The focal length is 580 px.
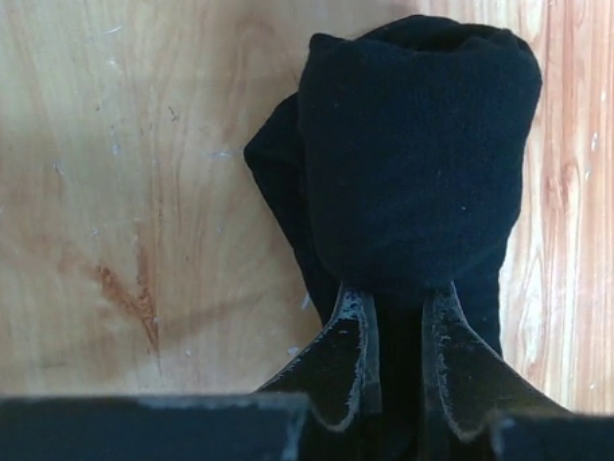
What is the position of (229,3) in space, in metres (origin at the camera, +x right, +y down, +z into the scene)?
(-0.017, -0.052, 0.136)

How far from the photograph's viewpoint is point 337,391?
7.9cm

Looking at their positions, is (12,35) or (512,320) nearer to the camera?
(12,35)

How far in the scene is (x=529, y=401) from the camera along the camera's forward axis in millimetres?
72

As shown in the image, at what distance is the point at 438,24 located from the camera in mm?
139

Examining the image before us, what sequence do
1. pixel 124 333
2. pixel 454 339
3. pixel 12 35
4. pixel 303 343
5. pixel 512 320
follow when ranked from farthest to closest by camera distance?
1. pixel 512 320
2. pixel 303 343
3. pixel 124 333
4. pixel 12 35
5. pixel 454 339

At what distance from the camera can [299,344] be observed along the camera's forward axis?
0.16m

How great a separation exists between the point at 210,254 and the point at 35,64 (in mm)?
54

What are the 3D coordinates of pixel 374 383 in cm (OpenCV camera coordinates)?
(1.0, 2.2, 8.3)

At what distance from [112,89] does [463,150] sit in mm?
75

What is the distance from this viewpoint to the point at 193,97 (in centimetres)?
13.8

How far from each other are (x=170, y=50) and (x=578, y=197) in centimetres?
14.6

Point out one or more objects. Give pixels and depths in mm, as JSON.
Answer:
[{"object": "table", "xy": [30, 159], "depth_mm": 128}]

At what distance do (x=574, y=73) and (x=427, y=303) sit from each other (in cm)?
11.6

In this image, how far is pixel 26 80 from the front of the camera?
0.12 meters

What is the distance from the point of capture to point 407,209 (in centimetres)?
11.6

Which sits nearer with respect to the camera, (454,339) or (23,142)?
(454,339)

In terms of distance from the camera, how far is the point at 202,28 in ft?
0.45
